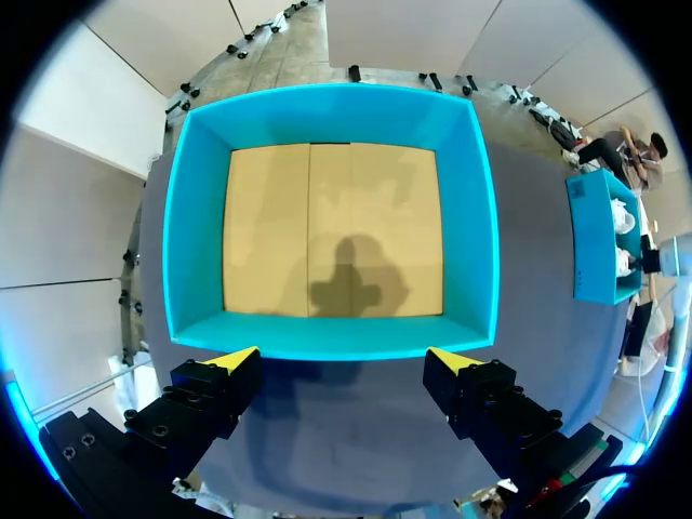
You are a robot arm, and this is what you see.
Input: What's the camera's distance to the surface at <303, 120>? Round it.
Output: 0.27 meters.
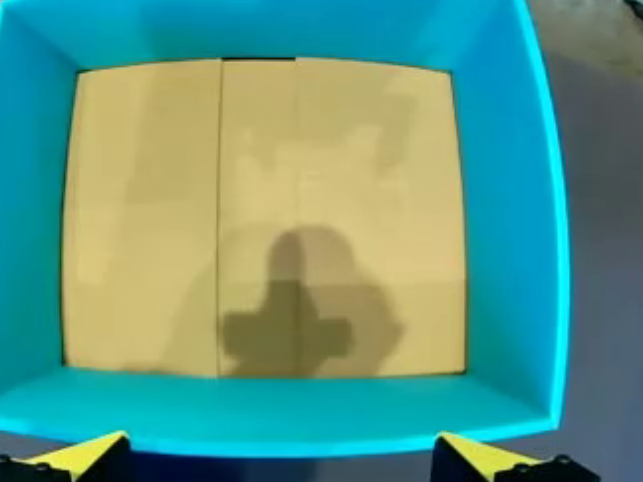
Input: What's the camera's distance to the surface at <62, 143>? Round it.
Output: 0.32 meters.
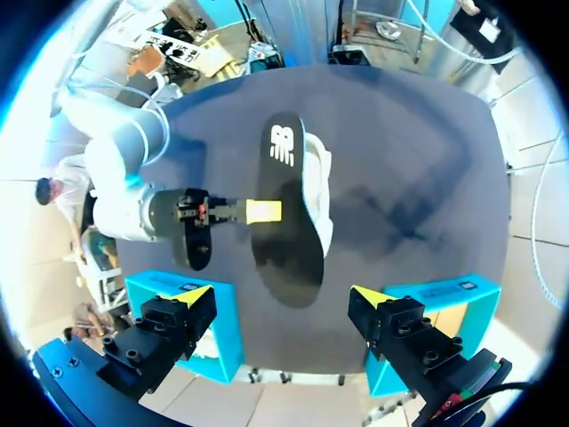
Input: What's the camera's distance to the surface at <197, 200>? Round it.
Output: 0.21 meters.
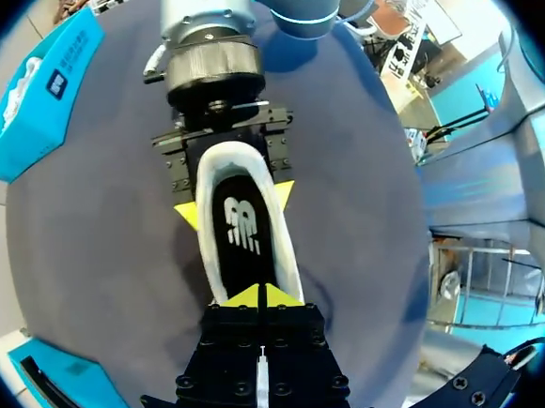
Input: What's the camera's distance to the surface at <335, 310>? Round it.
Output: 0.24 meters.
